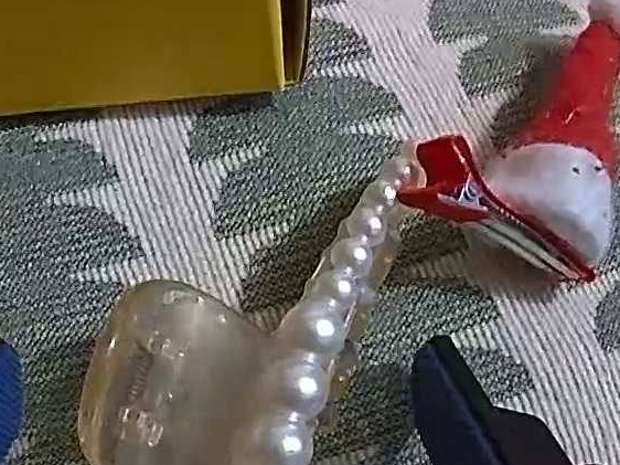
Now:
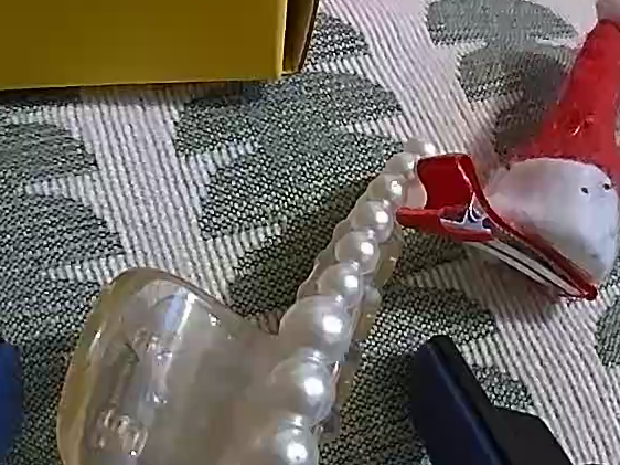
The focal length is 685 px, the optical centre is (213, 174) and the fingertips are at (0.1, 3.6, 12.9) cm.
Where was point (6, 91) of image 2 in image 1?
[34, 112]
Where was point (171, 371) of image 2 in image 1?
[183, 369]
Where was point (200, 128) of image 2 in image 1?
[212, 136]
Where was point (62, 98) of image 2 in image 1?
[85, 116]
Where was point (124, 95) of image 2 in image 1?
[141, 110]
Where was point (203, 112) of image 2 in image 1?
[215, 121]
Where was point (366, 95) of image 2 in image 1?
[369, 97]
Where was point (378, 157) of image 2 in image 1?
[380, 156]
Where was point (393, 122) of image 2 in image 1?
[394, 121]
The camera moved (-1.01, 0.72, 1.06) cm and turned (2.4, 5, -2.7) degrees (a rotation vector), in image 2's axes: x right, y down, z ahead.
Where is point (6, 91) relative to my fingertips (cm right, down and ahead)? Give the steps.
In image 1: (34, 112)
Lens distortion: small
With the camera's turn undone = (34, 112) rotated by (-2.4, -5, 2.7) degrees = (-28, 130)
Shift in y = 130 - 91 = 39 px
Pixels from centre = 130 - 174 = -44 px
Depth = (focal length * move down - pixels from centre * move ahead) / shift = (685 * 0.72 - (-44) * 1.06) / 39 = (493.2 - (-46.64)) / 39 = 539.84 / 39 = 13.8 cm
Right of the camera = (x - centre x) * depth / focal length = (6 - 213) * 13.8 / 685 = -4.2 cm
Down from the camera = (y - centre y) * depth / focal length = (91 - 174) * 13.8 / 685 = -1.7 cm
From the fingertips = (right, down, depth) - fingertips = (-4.2, -1.7, 13.8) - (0.1, 3.6, 12.9) = (-4.3, -5.3, 0.9) cm
Between the fingers? no
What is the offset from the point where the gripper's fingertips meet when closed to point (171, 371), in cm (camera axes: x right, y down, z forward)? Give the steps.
In image 1: (183, 369)
Lens distortion: small
With the camera's turn undone = (183, 369) rotated by (-2.4, -5, 2.7) degrees = (112, 399)
Shift in x = 112 - 171 = -59 px
Pixels from centre = 112 - 213 = -101 px
Depth = (focal length * move right - pixels from centre * move ahead) / shift = (685 * (-1.01) - (-101) * 1.06) / (-59) = (-691.85 - (-107.06)) / (-59) = -584.79 / (-59) = 9.9 cm
Right of the camera = (x - centre x) * depth / focal length = (171 - 213) * 9.9 / 685 = -0.6 cm
Down from the camera = (y - centre y) * depth / focal length = (371 - 174) * 9.9 / 685 = 2.8 cm
From the fingertips = (right, down, depth) - fingertips = (-0.6, 2.8, 9.9) - (0.1, 3.6, 12.9) = (-0.7, -0.8, -3.0) cm
Between the fingers? maybe
